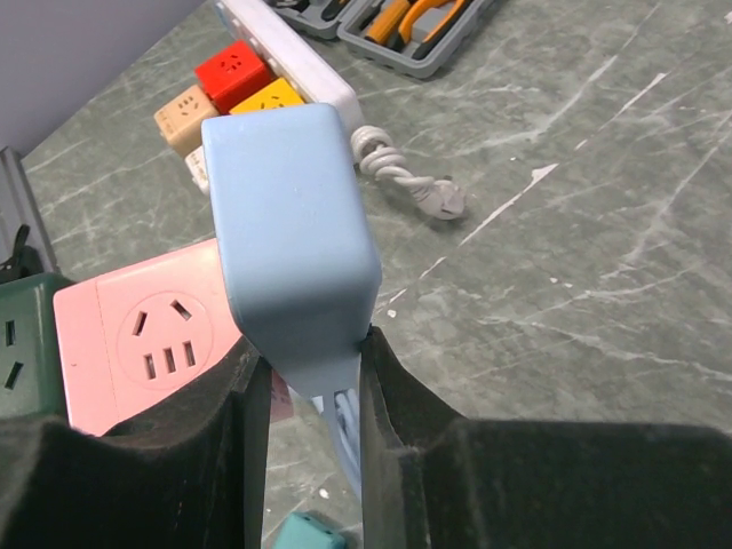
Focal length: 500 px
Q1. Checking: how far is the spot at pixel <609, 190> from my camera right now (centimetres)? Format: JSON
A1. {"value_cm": 38.2}

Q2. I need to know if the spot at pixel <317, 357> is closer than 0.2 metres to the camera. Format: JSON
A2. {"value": true}

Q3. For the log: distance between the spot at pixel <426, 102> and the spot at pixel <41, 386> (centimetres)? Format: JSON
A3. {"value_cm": 40.5}

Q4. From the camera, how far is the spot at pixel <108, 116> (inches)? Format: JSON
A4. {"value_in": 24.2}

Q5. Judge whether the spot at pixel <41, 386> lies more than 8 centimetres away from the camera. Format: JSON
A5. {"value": true}

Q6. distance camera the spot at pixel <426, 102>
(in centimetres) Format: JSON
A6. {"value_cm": 46.6}

